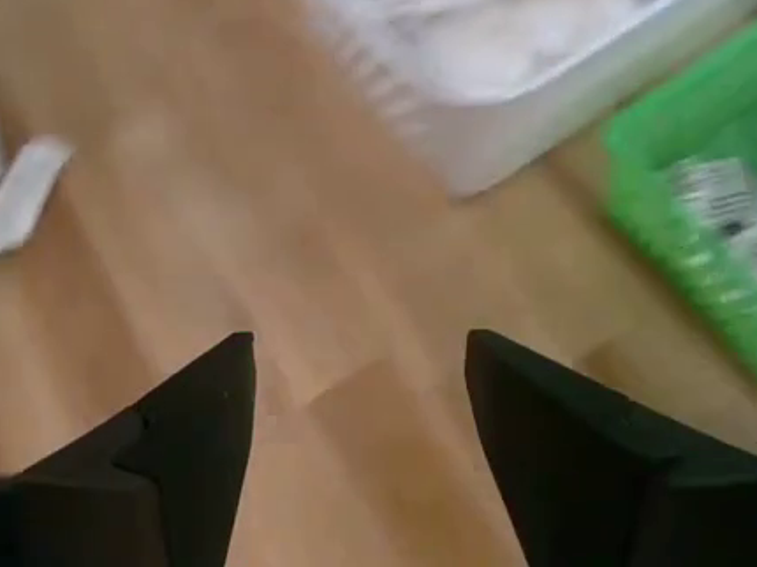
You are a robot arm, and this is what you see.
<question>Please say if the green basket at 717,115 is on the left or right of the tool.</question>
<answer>It's right for the green basket at 717,115.</answer>
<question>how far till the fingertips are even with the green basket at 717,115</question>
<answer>About 12.0 cm along the axis.</answer>
